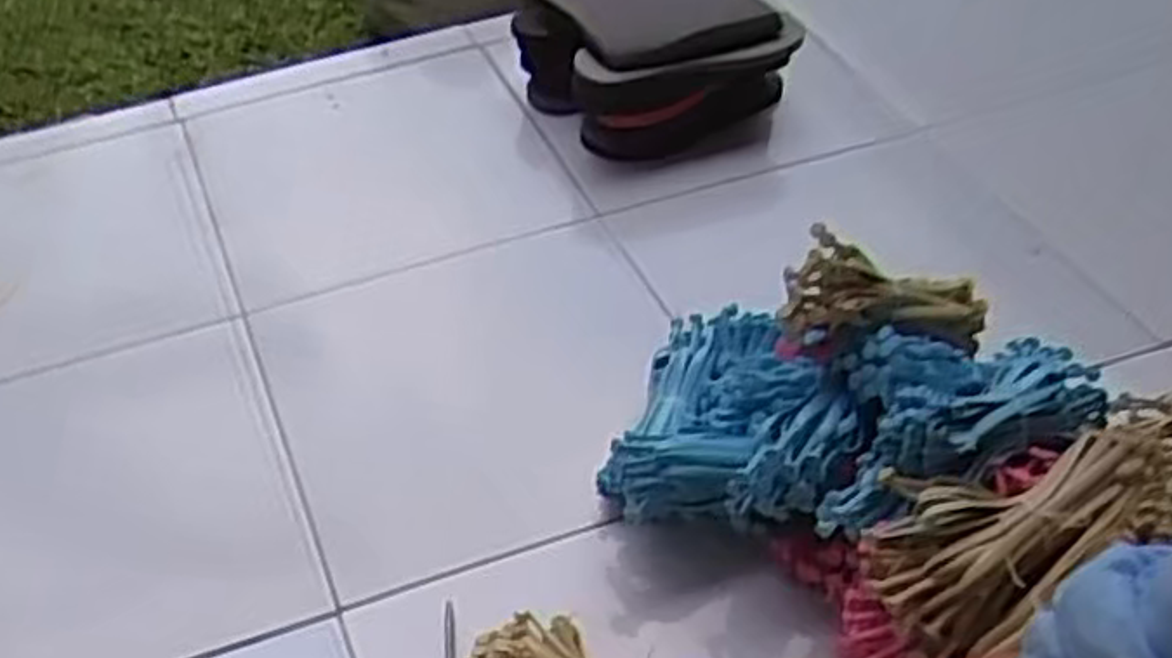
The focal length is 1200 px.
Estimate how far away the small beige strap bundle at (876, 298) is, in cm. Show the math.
Edges: (783, 273), (977, 345)
Real span ≈ 16.1 cm
Span in pixels = √((977 - 783)² + (345 - 273)²) = 207 px
Depth = focal length × real span / span in pixels = 1200 × 16.1 / 207 = 93.3 cm
